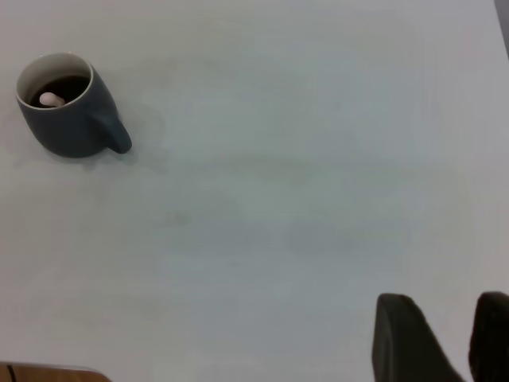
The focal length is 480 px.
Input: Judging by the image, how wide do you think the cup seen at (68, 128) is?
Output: Just about 9.3 centimeters.
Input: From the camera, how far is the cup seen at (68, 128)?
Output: Roughly 51.6 centimeters from the viewpoint.
